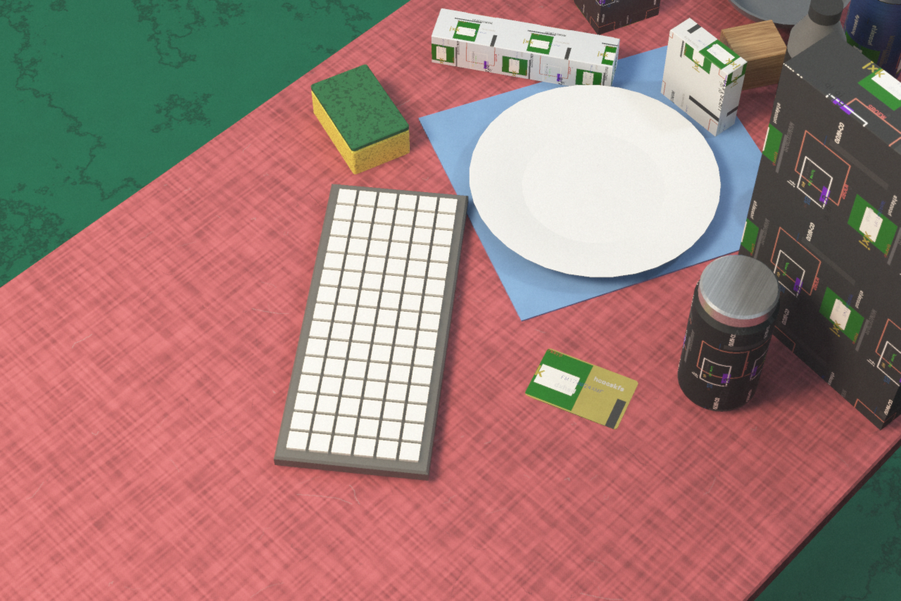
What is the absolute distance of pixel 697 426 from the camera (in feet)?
4.416

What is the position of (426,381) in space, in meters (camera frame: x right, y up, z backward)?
(-0.021, -0.069, -1.351)

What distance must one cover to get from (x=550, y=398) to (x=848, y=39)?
492mm

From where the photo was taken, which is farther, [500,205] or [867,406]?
[500,205]

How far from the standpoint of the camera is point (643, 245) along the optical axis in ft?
4.739

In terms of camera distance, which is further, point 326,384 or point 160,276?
point 160,276

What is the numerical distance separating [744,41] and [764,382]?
37.5 centimetres

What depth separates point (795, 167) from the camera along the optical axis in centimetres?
124.2

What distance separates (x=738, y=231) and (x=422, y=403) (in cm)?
35.3

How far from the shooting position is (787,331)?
54.25 inches

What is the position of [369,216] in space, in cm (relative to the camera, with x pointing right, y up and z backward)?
(-7.5, 7.8, -145.8)

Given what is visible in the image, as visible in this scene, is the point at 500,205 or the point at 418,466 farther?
the point at 500,205

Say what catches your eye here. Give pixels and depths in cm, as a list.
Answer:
- box (703,77): 149.7 cm
- plate (595,181): 149.8 cm

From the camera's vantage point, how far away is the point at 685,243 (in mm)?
1437

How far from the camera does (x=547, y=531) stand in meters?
1.288

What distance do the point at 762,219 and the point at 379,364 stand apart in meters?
0.348

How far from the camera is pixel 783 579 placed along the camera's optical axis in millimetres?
2283

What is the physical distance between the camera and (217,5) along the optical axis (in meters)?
2.981
